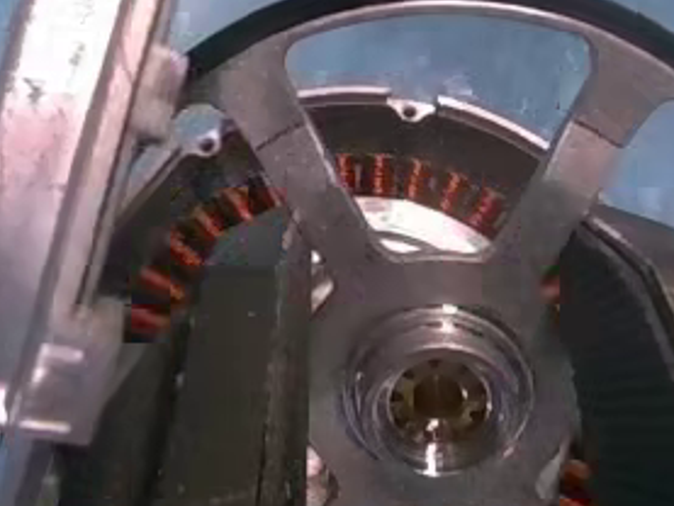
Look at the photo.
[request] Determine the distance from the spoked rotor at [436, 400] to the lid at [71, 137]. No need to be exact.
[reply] 0.05 m
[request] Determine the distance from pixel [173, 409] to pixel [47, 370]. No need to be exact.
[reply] 0.01 m
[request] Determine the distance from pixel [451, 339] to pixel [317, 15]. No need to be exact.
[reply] 0.03 m
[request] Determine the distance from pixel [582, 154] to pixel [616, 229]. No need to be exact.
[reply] 0.01 m
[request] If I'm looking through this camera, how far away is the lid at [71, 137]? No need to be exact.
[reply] 0.07 m
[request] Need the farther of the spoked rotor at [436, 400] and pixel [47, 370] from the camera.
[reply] the spoked rotor at [436, 400]
